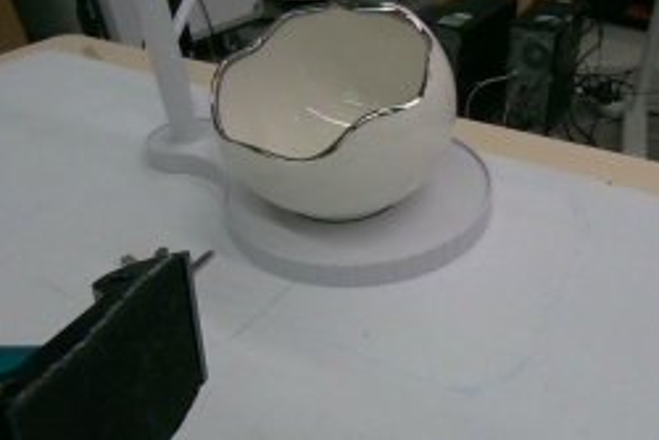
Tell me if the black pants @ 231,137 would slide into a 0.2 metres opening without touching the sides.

I don't see any black pants in this image.

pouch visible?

no

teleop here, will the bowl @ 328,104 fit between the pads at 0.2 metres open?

yes

